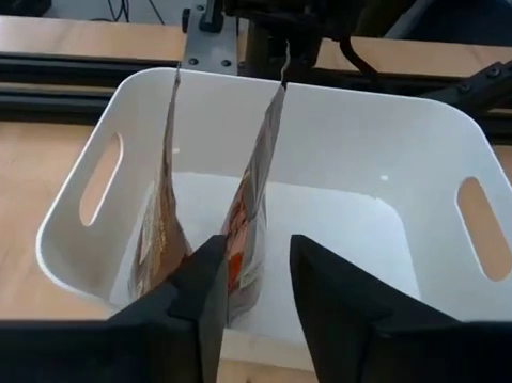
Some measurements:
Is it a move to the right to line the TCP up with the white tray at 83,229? No
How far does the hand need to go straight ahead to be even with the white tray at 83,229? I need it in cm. 4.5
